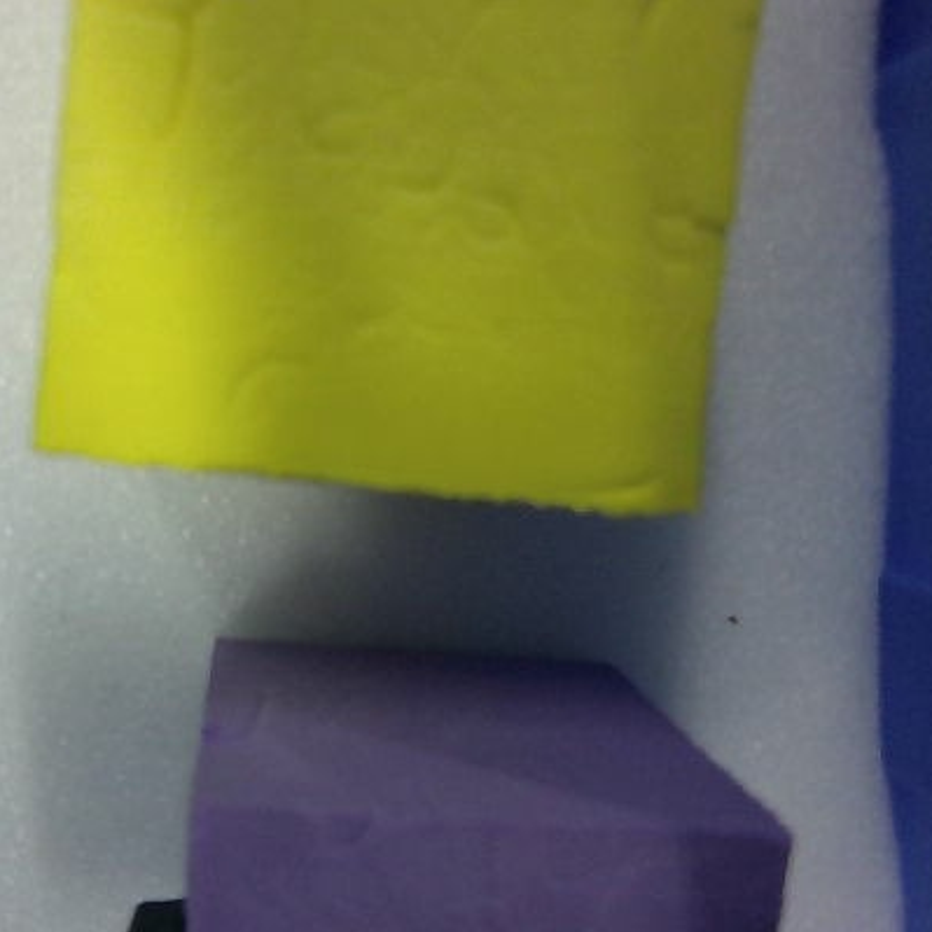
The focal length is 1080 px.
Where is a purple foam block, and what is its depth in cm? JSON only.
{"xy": [484, 895], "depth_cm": 10.4}
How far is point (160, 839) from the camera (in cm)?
16.5
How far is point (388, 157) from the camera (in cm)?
9.0
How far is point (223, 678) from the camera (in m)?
0.139
